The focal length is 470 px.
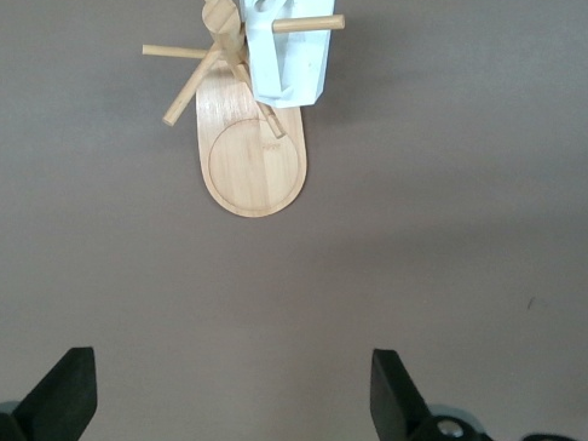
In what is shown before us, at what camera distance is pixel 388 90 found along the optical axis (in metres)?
0.610

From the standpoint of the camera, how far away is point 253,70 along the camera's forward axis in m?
0.368

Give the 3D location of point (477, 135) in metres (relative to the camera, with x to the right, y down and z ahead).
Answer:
(0.239, -0.112, 0.625)

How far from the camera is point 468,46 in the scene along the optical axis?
60.5 centimetres

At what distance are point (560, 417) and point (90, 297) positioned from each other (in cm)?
68.5

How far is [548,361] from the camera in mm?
684

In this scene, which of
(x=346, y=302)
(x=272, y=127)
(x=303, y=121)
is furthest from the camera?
(x=346, y=302)

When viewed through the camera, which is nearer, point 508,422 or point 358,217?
point 358,217

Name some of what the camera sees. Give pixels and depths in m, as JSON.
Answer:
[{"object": "rack", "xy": [248, 165], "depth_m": 0.610}]

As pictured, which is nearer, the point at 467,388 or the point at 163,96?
the point at 163,96

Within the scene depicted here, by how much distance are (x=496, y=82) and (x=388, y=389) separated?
58.2 cm

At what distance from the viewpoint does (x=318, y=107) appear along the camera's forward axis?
61.0cm

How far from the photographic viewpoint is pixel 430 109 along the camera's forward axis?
2.024ft

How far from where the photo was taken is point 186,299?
0.645 meters

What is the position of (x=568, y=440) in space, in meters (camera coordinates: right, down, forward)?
(0.058, 0.046, 0.105)

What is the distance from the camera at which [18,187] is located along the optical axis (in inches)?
23.93

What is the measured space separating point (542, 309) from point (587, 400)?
0.151 metres

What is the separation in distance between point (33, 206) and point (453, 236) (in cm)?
57.1
